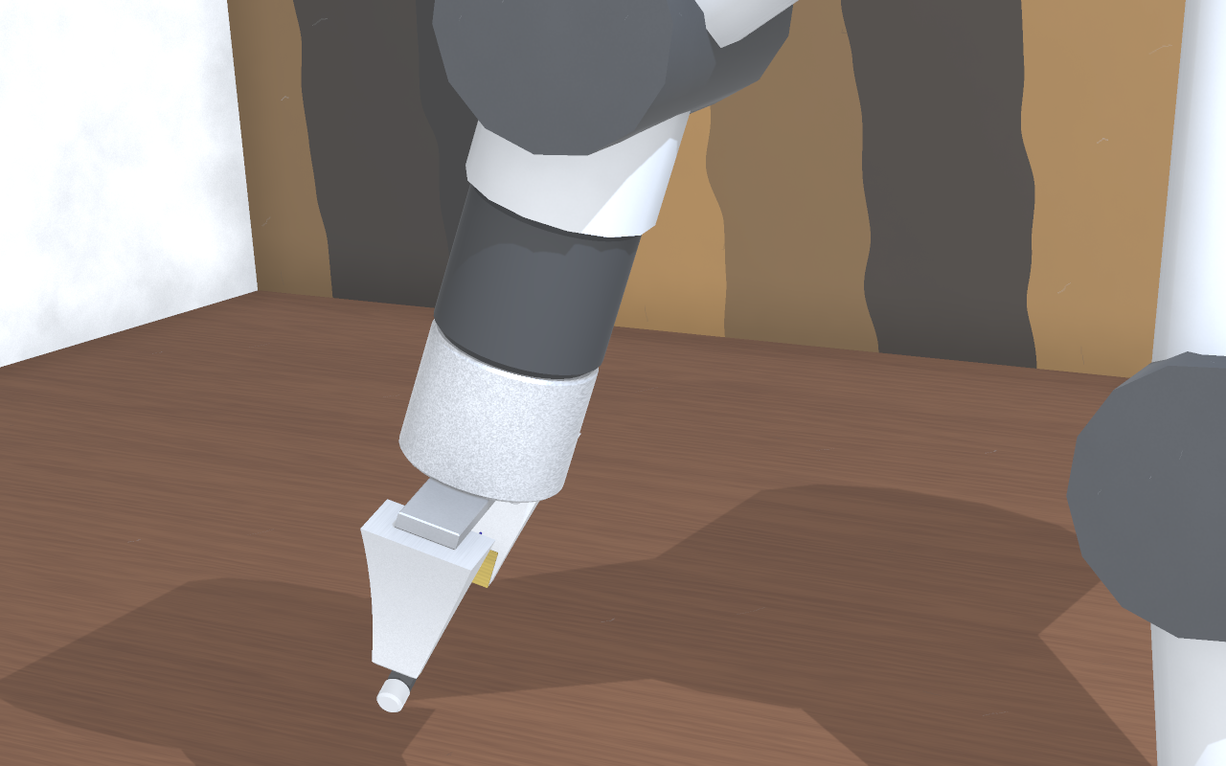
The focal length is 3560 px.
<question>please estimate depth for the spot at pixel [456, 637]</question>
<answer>About 154 cm.</answer>
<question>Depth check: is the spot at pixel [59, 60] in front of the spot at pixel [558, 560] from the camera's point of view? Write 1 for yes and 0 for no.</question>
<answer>0</answer>
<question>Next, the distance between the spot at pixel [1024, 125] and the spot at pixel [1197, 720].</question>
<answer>About 84 cm.</answer>
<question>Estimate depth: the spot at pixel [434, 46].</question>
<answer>About 216 cm.</answer>
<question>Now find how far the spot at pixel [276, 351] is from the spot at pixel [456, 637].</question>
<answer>About 61 cm.</answer>
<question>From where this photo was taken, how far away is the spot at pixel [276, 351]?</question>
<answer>About 212 cm.</answer>
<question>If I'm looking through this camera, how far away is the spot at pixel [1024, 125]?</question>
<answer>About 190 cm.</answer>
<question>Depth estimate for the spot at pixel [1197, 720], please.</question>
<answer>About 110 cm.</answer>
